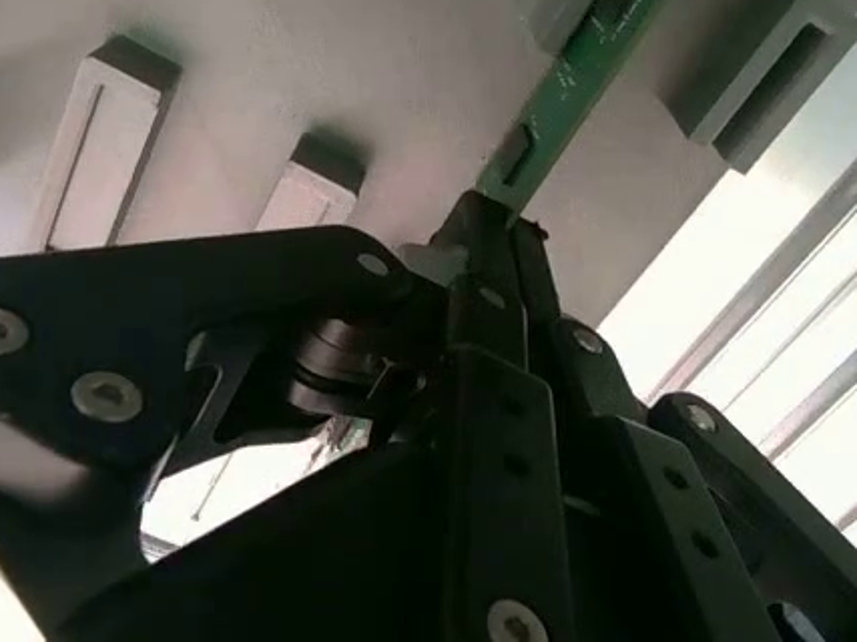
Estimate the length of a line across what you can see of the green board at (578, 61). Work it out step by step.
Actual size ≈ 1.1 cm
Edges: (562, 51), (609, 82)
Apparent size = √((609 - 562)² + (82 - 51)²) = 56 px
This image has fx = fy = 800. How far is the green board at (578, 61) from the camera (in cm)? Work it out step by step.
Depth = focal length · actual size / apparent size = 800 · 1.1 / 56 = 15.7 cm
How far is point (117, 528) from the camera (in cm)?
7.4
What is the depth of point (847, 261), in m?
0.204
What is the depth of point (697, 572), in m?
0.080
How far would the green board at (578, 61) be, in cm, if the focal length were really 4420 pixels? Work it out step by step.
Depth = focal length · actual size / apparent size = 4420 · 1.1 / 56 = 86.8 cm
